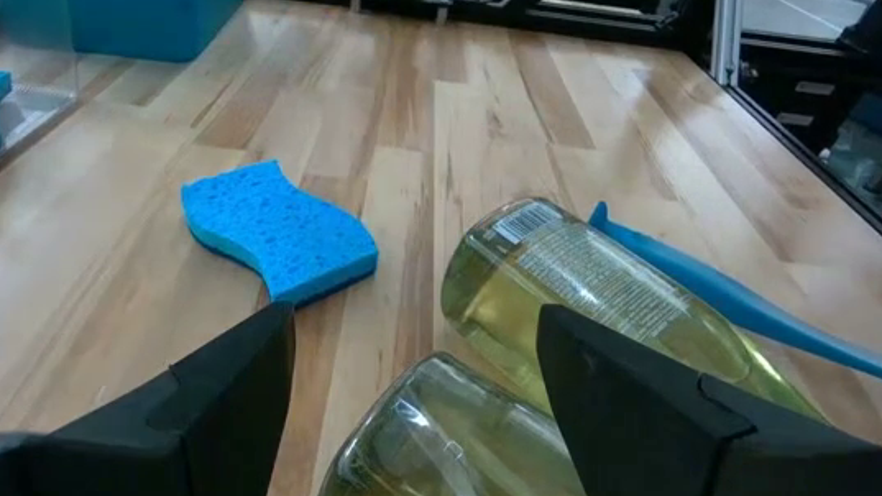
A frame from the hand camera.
Prompt: Suppose the light-blue sponge at pixel <255, 219> and the bottle at pixel <532, 260> swapped positions. From the camera's view, which side of the light-blue sponge at pixel <255, 219> would the bottle at pixel <532, 260> sit on, left or right?
Response: Left.

Prompt: A gripper heading camera-left to come level with the bottle at pixel <532, 260> halts here. Which error is this, stopped short or overshot?
Response: Overshot.

